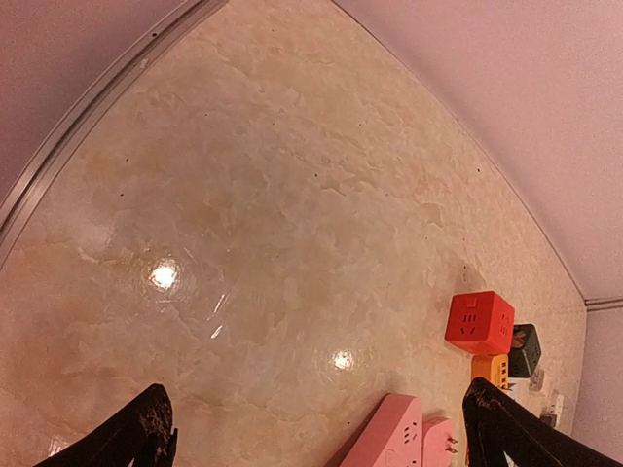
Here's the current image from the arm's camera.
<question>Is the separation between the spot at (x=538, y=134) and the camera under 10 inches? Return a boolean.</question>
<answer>False</answer>
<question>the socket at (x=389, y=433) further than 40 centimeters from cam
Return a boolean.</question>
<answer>False</answer>
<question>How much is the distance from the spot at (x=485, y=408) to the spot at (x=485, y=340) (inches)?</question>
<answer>Just about 11.0 inches.</answer>
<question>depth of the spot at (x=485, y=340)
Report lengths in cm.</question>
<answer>Its depth is about 31.8 centimeters.</answer>
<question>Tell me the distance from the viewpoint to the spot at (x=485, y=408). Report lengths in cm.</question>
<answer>I'd say 8.0 centimeters.</answer>
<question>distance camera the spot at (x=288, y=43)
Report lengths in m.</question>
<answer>0.324 meters, roughly.</answer>
